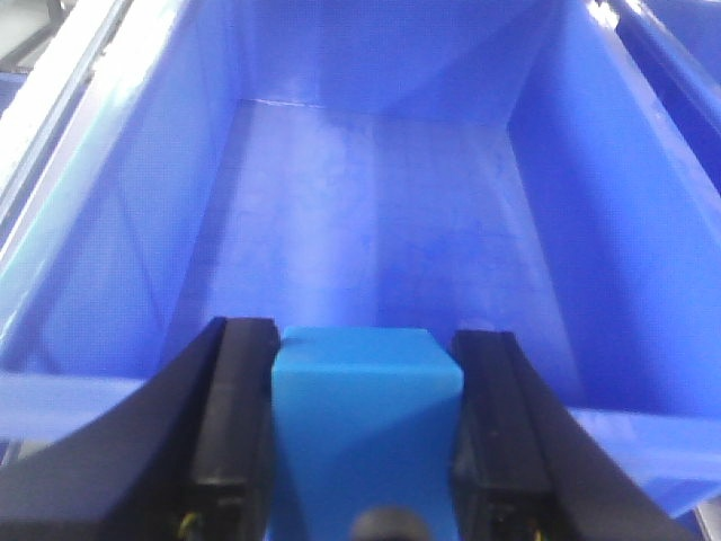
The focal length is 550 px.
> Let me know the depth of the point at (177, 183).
around 41.1 centimetres
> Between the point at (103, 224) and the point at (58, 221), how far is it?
around 3.5 centimetres
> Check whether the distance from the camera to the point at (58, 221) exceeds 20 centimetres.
yes
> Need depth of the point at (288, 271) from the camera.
around 46.3 centimetres
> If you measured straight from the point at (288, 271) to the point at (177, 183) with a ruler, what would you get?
around 11.4 centimetres
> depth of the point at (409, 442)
around 9.9 centimetres
